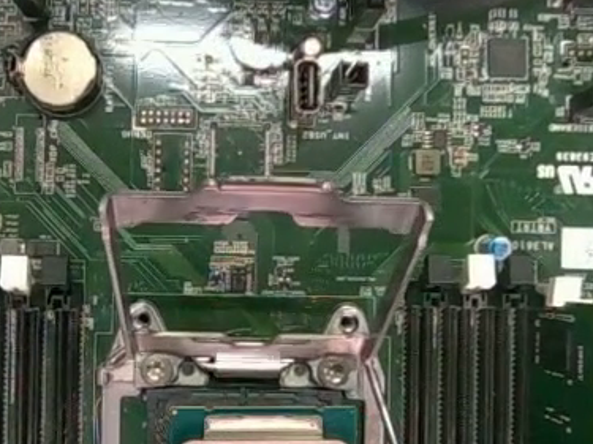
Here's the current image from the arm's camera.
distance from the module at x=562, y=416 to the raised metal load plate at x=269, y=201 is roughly 0.091 m
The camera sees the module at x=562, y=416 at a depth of 0.159 m.
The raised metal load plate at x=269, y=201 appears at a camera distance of 0.174 m.
